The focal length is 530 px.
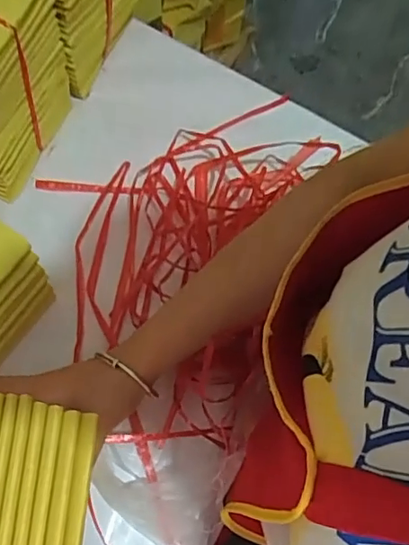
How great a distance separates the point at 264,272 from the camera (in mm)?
387

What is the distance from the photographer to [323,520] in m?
0.194

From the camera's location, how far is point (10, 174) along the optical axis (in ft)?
1.617

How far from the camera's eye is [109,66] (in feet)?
1.937

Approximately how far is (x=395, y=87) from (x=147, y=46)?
1.414m

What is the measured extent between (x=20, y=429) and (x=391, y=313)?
0.227m

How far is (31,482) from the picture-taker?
0.300 metres

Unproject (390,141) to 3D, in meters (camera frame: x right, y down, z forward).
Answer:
(0.106, -0.069, 0.360)

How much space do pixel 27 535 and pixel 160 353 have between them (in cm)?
15.8

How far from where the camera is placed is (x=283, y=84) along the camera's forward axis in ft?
6.090

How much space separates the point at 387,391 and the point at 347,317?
40mm

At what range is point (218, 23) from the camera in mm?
1592

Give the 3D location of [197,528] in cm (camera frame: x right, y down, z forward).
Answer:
(-0.4, 19.4, 37.1)

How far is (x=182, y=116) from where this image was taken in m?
0.616

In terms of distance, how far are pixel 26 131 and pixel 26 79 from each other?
1.94 inches

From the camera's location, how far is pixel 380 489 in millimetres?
188

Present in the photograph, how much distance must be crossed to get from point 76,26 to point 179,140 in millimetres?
131

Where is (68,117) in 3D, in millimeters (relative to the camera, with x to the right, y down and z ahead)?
(-137, -144, 562)
